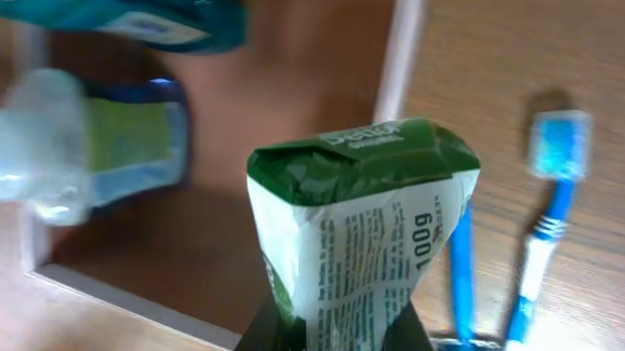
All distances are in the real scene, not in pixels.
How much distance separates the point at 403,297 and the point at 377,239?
15 mm

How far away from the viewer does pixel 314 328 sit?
0.07 meters

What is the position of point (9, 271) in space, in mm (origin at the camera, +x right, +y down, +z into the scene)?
(-315, 100, 362)

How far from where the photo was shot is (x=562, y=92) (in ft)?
0.64

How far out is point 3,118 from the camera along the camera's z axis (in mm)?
157

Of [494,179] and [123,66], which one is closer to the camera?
[494,179]

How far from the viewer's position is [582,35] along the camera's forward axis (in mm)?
188

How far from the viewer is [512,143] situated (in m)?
0.21

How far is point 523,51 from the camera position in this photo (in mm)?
197

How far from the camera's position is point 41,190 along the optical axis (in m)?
0.17

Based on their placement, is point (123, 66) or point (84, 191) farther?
point (123, 66)

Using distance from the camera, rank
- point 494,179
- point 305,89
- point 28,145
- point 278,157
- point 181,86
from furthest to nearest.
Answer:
point 181,86 → point 305,89 → point 494,179 → point 28,145 → point 278,157

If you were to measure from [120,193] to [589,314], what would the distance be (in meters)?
0.29

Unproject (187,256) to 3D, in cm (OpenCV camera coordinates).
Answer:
(-9.9, 6.4, 27.7)

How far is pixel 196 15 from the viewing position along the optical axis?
7.56 inches

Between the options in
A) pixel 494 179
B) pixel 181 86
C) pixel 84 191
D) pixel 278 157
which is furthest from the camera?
pixel 181 86

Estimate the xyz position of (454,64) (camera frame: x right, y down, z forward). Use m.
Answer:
(0.085, -0.066, 0.208)

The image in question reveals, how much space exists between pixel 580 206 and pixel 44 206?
29.6 cm

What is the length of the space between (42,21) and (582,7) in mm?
257

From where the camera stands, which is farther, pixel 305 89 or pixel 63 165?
pixel 305 89

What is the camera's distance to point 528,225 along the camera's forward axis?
0.693ft

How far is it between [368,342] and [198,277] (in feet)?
0.68

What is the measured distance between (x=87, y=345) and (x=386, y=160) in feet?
1.34
